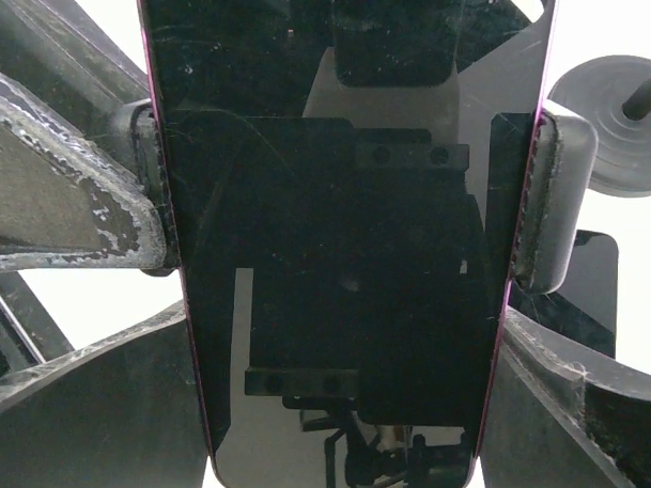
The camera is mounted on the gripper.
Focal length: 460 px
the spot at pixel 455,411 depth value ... 0.106 m
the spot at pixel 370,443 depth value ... 0.112 m
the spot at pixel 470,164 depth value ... 0.081 m
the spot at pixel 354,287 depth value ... 0.093 m
